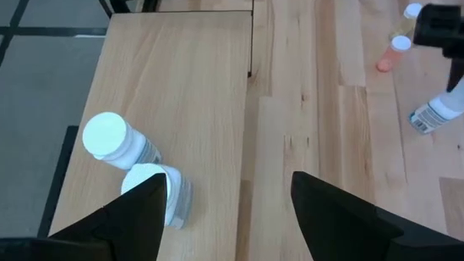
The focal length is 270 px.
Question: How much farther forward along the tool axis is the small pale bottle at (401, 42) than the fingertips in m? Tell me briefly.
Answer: 0.339 m forward.

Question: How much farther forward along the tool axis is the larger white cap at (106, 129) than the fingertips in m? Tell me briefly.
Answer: 0.115 m forward.

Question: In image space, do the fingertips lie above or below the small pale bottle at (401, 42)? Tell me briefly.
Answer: The fingertips appear below the small pale bottle at (401, 42) in the image.

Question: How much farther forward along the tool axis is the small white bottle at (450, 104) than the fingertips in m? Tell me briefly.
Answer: 0.255 m forward.

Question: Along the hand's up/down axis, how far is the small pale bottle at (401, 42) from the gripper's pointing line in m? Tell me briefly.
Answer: Offset is 0.051 m up.

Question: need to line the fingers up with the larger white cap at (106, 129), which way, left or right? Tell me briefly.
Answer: The answer is left.

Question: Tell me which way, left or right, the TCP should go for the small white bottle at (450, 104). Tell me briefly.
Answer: Right, judging by the image.

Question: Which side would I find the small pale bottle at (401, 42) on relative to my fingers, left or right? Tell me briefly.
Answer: Right!

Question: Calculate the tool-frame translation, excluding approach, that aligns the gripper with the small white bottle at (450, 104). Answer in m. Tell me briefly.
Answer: Move the gripper 0.313 m right and 0.025 m down.

